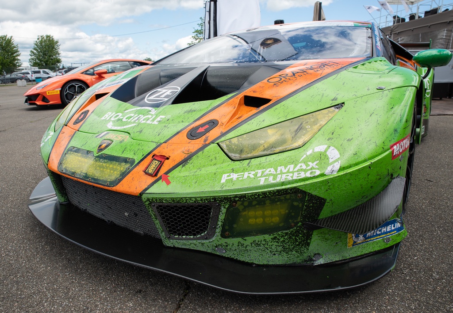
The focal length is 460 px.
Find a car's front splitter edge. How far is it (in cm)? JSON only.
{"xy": [202, 261], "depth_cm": 211.3}
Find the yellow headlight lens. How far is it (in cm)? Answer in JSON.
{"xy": [278, 136], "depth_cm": 214.5}
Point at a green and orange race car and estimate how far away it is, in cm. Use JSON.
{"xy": [247, 158], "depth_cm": 208.2}
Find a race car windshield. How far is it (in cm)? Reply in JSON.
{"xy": [278, 46], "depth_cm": 318.9}
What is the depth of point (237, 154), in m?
2.111
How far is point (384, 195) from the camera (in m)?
2.096
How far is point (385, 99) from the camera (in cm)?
221.5
